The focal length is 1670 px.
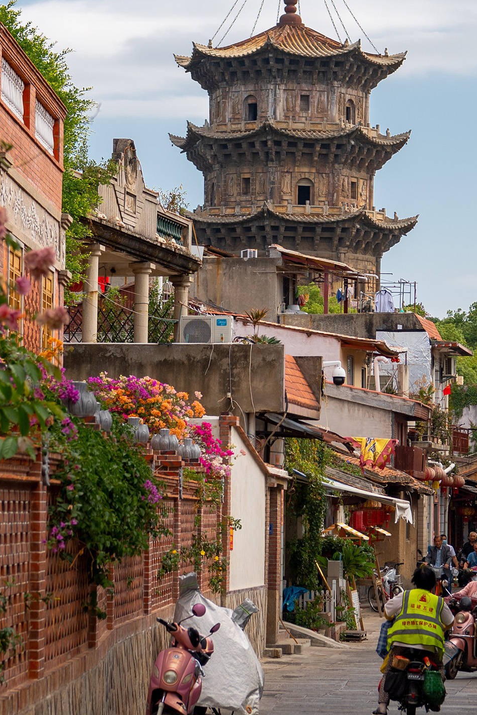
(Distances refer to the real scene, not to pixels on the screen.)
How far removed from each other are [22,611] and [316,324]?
163 ft

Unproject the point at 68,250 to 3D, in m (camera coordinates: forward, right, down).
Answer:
(29.74, -3.02, -1.90)

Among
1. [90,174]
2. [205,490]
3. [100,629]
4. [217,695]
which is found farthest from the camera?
[90,174]

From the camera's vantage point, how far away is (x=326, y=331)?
57.8 meters

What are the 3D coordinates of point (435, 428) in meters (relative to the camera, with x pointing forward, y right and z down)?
(61.92, 7.36, 2.64)

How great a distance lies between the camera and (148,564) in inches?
628

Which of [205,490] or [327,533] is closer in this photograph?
[205,490]

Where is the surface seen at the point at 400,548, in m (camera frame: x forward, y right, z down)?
(51.32, 4.98, 5.89)

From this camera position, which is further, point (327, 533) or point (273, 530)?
point (327, 533)

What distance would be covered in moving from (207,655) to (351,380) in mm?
42381

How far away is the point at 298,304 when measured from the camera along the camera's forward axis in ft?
218

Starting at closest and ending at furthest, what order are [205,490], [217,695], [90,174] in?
[217,695] < [205,490] < [90,174]

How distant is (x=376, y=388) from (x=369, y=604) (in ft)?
60.3

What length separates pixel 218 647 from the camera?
50.8 feet

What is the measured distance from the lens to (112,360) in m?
25.6

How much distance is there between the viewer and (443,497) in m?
65.9

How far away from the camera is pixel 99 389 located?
53.2ft

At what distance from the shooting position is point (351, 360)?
5597cm

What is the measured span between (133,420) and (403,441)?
42292mm

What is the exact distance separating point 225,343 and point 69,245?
226 inches

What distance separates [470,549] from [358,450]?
238 inches

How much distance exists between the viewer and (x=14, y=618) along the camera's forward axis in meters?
9.71
